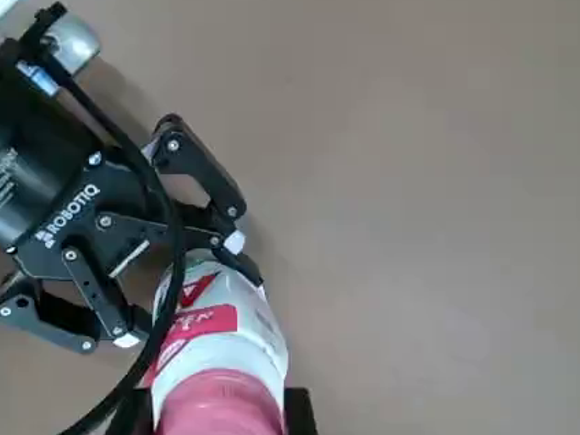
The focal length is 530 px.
Camera-to-point at <366, 165> range in mm?
363 mm.
The point at <268, 166> — depth in mm?
351 mm.
Find which of the point at <136, 51> and the point at <543, 244> lies farther from the camera.
The point at <543, 244>.
Identify whichever of the point at <217, 99> and the point at <188, 299> lies farther from the camera.
The point at <217, 99>.
Is the point at <214, 51> nearer than 700 mm to the camera or not? Yes or no?
Yes.
How far from the point at <188, 299> is the point at <136, 51> in mm?
192 mm.
